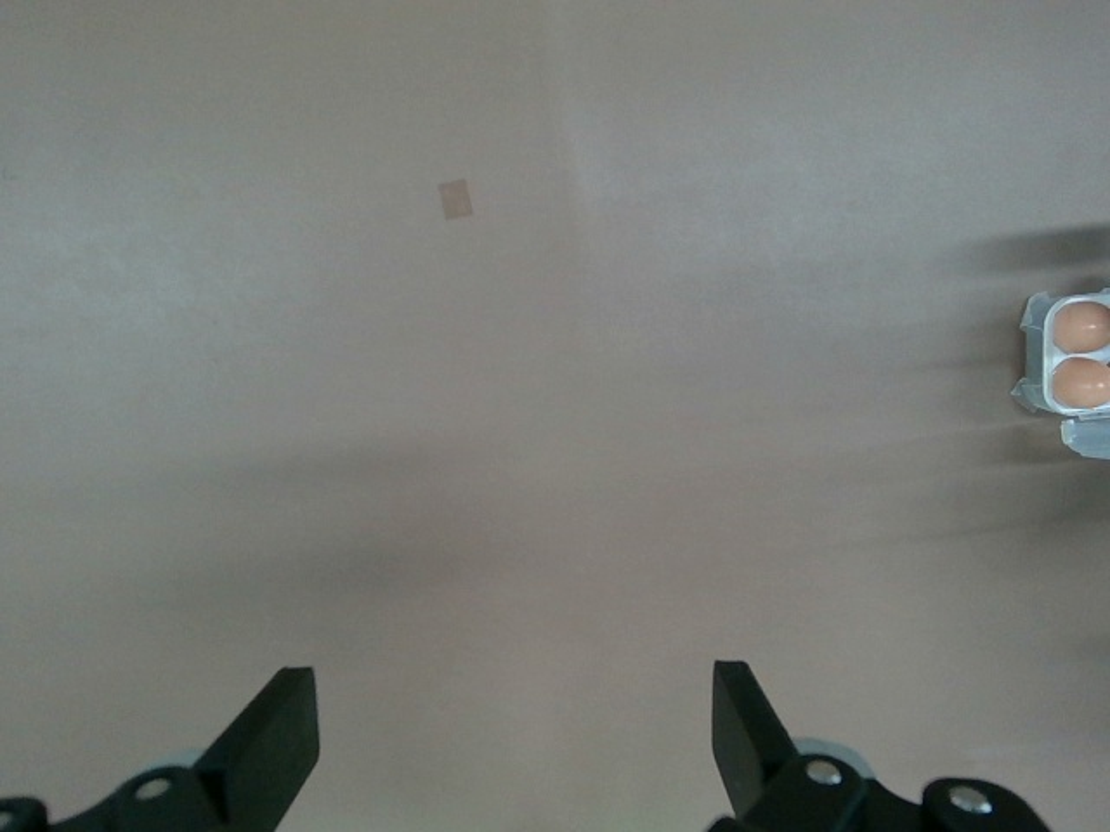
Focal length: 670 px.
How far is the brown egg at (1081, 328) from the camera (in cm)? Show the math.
Physical size ≈ 4.0 cm
Edges: (1081, 302), (1081, 352)
Apparent size = 352 - 302 = 50 px
Distance from the camera = focal length · physical size / apparent size = 670 · 4.0 / 50 = 53.6 cm
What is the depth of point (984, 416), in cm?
59.2
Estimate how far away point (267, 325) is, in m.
0.579
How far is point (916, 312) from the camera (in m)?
0.578
